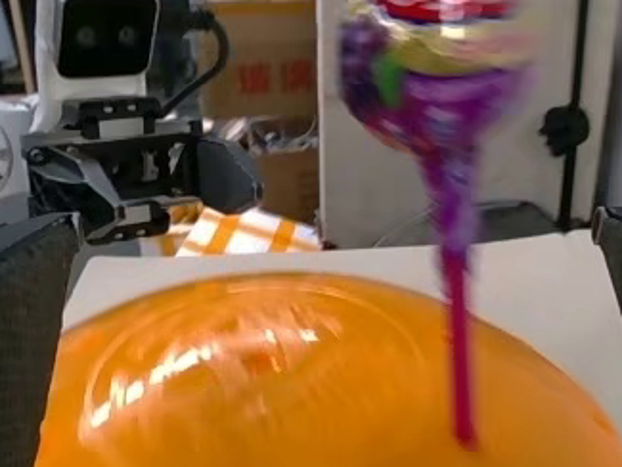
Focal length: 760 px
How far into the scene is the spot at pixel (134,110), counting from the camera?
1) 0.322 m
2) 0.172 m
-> 1) 0.322 m
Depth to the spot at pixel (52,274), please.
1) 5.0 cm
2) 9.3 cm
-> 2) 9.3 cm
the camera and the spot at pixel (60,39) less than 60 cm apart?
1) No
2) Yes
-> 2) Yes
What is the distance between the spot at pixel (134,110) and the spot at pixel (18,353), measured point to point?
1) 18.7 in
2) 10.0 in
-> 2) 10.0 in
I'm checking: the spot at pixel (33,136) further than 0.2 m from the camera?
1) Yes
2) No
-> 1) Yes
